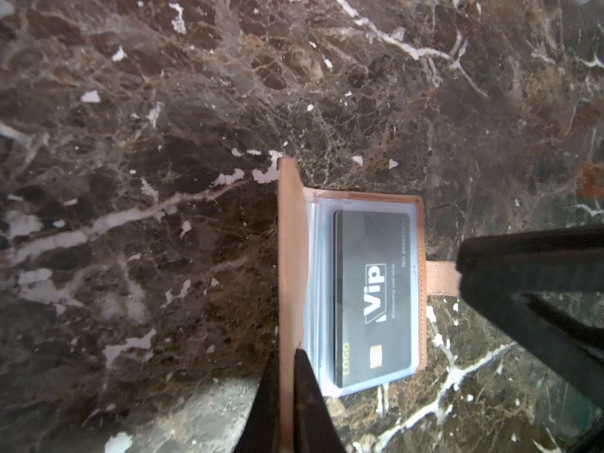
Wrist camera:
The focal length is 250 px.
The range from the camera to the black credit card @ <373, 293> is 14.5 cm.
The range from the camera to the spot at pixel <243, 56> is 12.3 cm.
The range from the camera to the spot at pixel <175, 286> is 10.9 cm.
